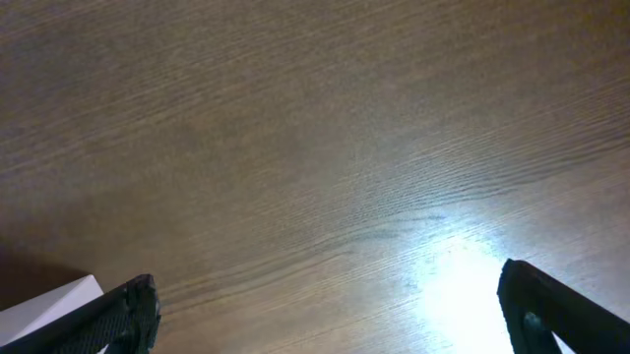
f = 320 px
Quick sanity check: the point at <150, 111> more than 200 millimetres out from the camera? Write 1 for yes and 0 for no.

1

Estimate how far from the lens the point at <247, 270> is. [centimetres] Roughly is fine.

The camera is 30 centimetres from the point at <247, 270>.

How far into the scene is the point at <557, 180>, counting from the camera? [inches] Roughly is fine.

Approximately 12 inches.

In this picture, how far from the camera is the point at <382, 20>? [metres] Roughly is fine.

Roughly 0.27 metres.

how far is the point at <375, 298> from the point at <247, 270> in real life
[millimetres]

I'd say 130 millimetres.

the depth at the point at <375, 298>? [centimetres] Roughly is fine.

Estimated at 32 centimetres.

